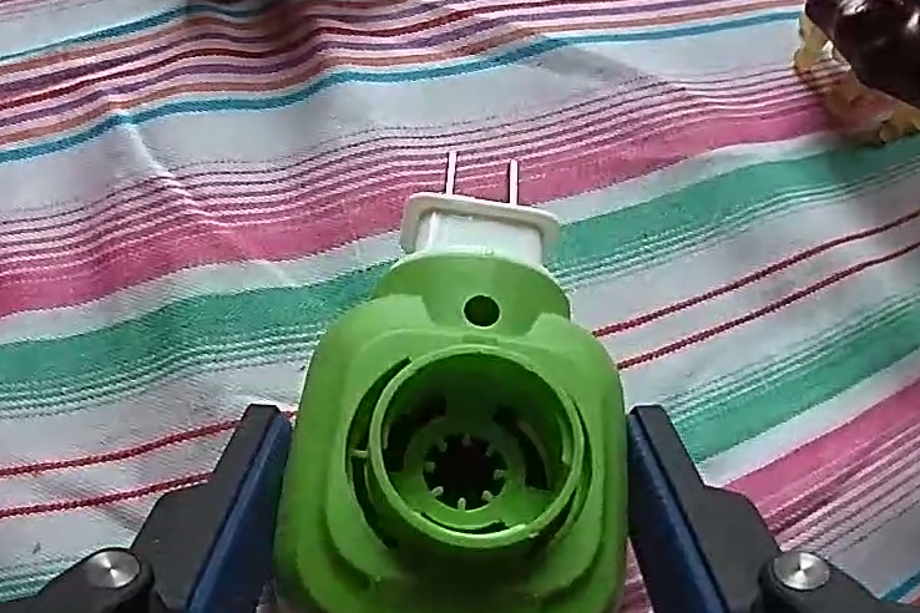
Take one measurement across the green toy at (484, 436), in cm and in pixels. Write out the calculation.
True size: about 4.6 cm
Opposite edges: (297, 411), (625, 455)
Size in the image = sqrt((625 - 297)^2 + (455 - 411)^2) = 331 px
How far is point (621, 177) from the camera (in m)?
0.17
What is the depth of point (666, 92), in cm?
18.5
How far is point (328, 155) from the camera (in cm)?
16.0
